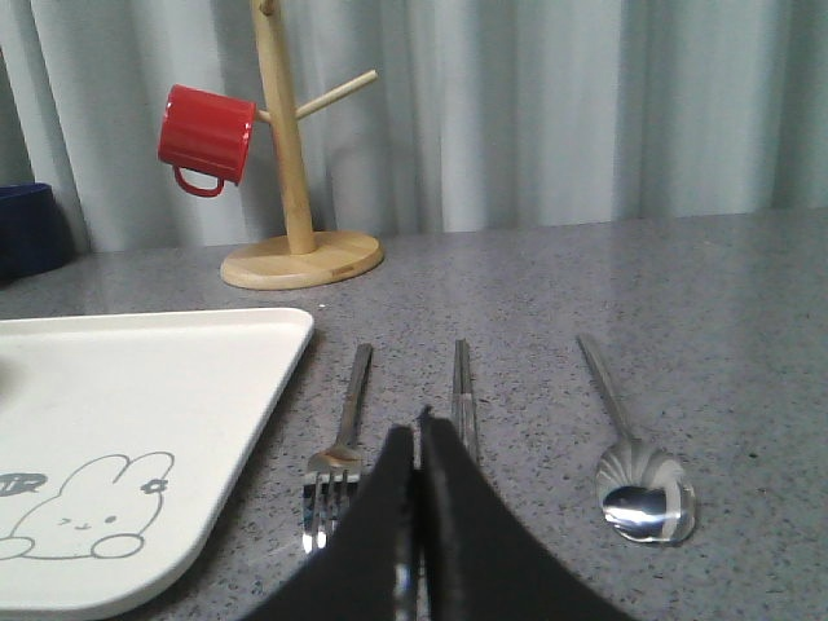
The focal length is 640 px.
Prompt: Reading the camera's view from left to right, is the gripper reached after the spoon @ (644, 494)? Return JSON.
Response: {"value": "no"}

Prompt: If a text caption were centered exactly between the fork @ (334, 468) and the spoon @ (644, 494), on which side of the caption would the spoon @ (644, 494) be: left or right? Return JSON.
Response: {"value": "right"}

